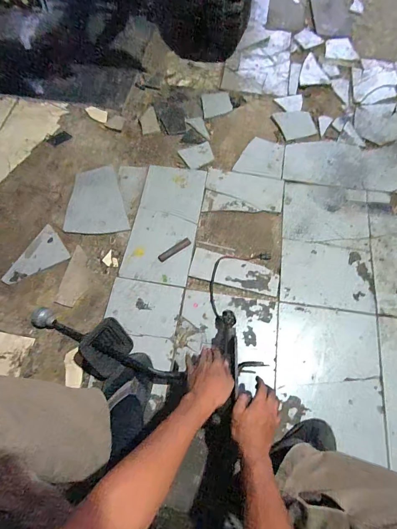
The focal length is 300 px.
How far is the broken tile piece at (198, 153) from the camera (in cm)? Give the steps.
Endpoints: (181, 159), (211, 148)
Actual span ≈ 10.8 cm
Apparent span = √((211 - 181)² + (159 - 148)²) = 32 px
Distance = focal length · actual span / apparent span = 300 · 10.8 / 32 = 101.2 cm
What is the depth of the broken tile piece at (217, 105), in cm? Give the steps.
Endpoints: (202, 108), (232, 104)
Actual span ≈ 10.9 cm
Apparent span = √((232 - 202)² + (108 - 104)²) = 30 px
Distance = focal length · actual span / apparent span = 300 · 10.9 / 30 = 109.0 cm
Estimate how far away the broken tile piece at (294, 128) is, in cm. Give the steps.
Endpoints: (275, 124), (315, 124)
Actual span ≈ 13.7 cm
Apparent span = 315 - 275 = 40 px
Distance = focal length · actual span / apparent span = 300 · 13.7 / 40 = 102.8 cm
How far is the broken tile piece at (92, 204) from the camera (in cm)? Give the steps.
Endpoints: (100, 167), (100, 234)
Actual span ≈ 20.8 cm
Apparent span = 234 - 167 = 67 px
Distance = focal length · actual span / apparent span = 300 · 20.8 / 67 = 93.1 cm
